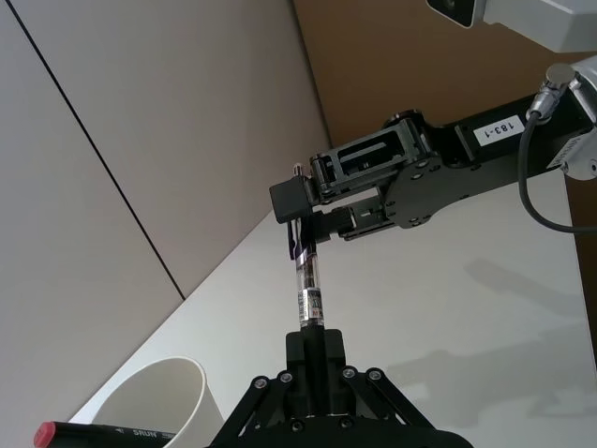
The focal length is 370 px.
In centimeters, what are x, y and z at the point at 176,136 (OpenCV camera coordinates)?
(-18.8, -13.5, 56.6)

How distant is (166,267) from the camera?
0.551m

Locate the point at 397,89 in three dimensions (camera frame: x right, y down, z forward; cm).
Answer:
(21.3, -28.9, 78.5)

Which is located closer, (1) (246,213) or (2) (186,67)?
(2) (186,67)

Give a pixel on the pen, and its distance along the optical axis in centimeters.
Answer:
(307,291), 17.8 centimeters

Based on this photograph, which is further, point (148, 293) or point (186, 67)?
point (186, 67)

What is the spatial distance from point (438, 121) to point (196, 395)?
2.325 feet

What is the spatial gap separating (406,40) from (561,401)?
0.666 metres

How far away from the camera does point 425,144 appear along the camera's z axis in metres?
0.153

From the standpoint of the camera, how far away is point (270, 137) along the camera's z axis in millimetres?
768

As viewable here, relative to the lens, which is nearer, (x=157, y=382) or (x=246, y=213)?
(x=157, y=382)

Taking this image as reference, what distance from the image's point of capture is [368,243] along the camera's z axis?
566 mm

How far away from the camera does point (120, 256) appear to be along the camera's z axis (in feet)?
1.598

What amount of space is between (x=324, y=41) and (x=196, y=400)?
760 millimetres

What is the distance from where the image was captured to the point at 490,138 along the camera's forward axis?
16.6 cm

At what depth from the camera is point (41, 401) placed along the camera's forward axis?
40.5 centimetres

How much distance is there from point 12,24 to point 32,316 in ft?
1.022

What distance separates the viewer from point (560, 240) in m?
0.445

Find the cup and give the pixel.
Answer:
(158,403)
